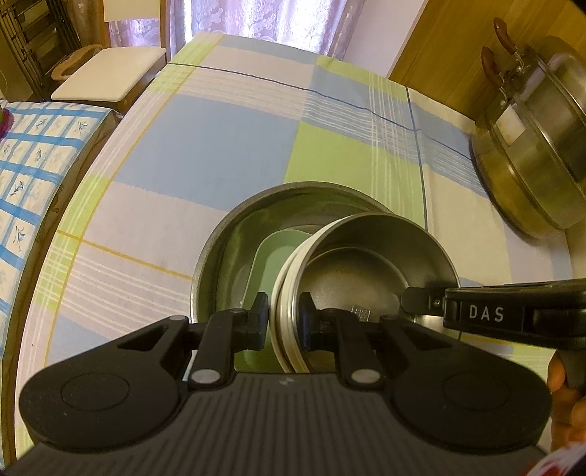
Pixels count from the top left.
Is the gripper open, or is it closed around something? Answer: The gripper appears to be closed around the rim of a round metal vessel.
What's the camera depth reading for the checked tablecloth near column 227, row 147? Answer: Around 290 mm.
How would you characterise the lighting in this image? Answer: The scene is brightly and fairly evenly lit.
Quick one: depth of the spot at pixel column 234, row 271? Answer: Around 215 mm.
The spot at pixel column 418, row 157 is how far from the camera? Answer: Around 346 mm.
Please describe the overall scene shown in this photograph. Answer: A black gripper is positioned over a table covered with a pastel checked cloth, where a metal bowl or pan holds a pale green item and a round metal vessel. A stacked metal pot with handles stands at the upper right, and part of a hand is visible at the right edge. A chair with a pale seat, sheer curtains and a blue-patterned surface appear in the background.
